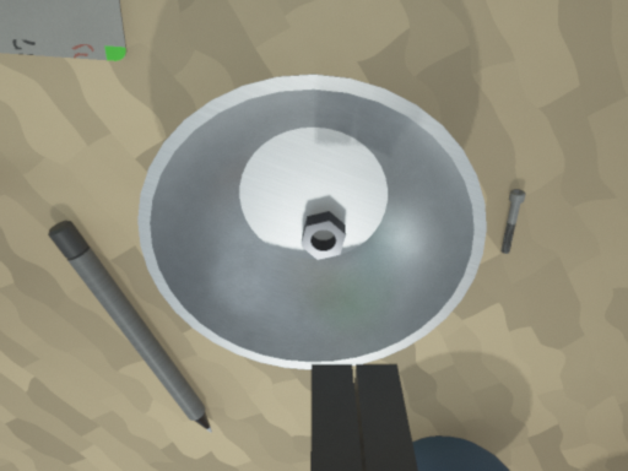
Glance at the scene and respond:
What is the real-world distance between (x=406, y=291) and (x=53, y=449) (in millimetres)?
194

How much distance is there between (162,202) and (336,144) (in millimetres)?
52

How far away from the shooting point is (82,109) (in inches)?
5.49

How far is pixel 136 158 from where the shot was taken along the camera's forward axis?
0.15 m

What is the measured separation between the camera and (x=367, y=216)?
152mm

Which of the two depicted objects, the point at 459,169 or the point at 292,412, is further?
the point at 292,412

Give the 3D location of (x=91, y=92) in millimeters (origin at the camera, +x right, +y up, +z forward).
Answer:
(-64, 41, 137)

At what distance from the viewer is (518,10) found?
123mm

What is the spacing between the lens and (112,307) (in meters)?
0.17

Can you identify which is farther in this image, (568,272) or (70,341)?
(70,341)

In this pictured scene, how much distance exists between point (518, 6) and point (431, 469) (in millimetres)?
160

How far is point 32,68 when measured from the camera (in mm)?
133

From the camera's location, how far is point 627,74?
131 mm

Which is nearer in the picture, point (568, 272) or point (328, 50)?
point (328, 50)

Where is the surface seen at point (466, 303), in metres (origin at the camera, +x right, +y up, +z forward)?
(0.056, -0.025, 0.176)

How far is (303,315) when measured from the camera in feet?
0.51

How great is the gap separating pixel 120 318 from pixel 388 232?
0.329 feet

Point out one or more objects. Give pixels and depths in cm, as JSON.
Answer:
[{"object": "pen", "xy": [126, 319], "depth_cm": 17.3}, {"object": "bowl", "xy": [263, 199], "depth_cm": 14.9}, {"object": "bolt", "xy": [513, 214], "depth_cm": 15.1}, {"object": "nut", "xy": [326, 244], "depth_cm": 15.4}]
